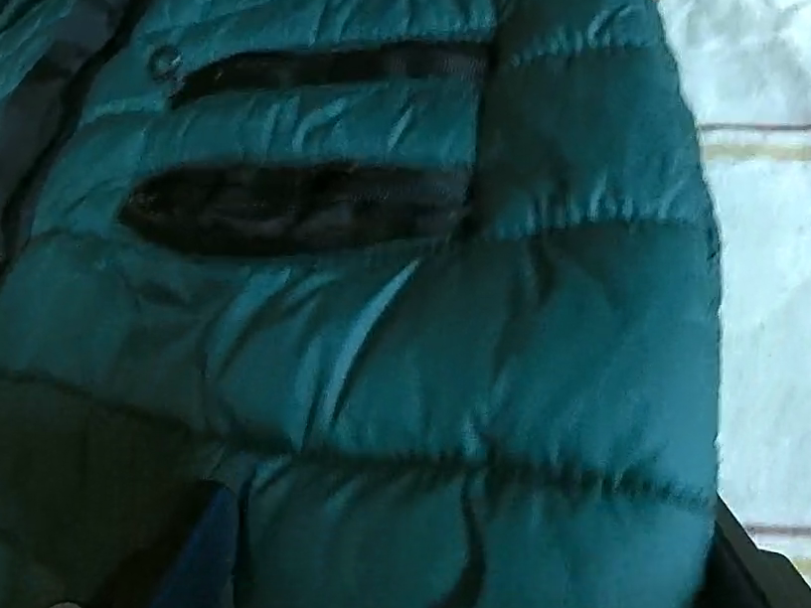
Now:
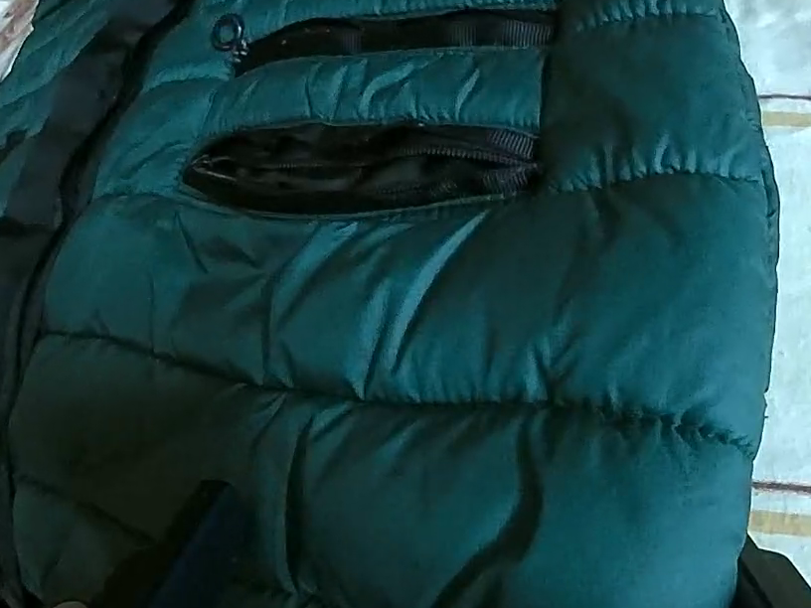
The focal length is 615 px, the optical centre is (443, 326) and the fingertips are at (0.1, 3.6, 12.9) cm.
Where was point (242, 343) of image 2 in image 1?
[180, 391]
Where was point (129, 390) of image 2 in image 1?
[72, 436]
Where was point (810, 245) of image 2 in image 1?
[753, 282]
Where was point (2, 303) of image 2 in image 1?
out of view
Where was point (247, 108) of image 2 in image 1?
[183, 145]
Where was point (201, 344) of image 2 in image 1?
[140, 391]
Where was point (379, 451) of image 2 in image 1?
[322, 506]
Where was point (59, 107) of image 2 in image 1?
[0, 138]
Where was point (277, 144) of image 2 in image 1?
[212, 183]
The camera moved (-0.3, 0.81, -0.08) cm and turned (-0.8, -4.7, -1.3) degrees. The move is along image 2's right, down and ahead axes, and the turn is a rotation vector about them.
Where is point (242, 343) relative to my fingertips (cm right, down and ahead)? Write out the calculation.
Same point in image 1: (180, 391)
Lens distortion: too large to triangulate
Depth ≈ 13.5 cm
Right of the camera ≈ -4.6 cm
Down from the camera ≈ 0.4 cm
From the fingertips = (right, down, depth) - fingertips = (-4.6, 0.4, 13.5) - (0.1, 3.6, 12.9) = (-4.7, -3.2, 0.6) cm
Between the fingers? no
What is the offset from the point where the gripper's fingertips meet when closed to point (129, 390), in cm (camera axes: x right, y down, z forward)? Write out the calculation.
Same point in image 1: (72, 436)
Lens distortion: too large to triangulate
Depth ≈ 14.5 cm
Right of the camera ≈ -8.2 cm
Down from the camera ≈ 1.7 cm
From the fingertips = (right, down, depth) - fingertips = (-8.2, 1.7, 14.5) - (0.1, 3.6, 12.9) = (-8.3, -1.9, 1.6) cm
Between the fingers? no
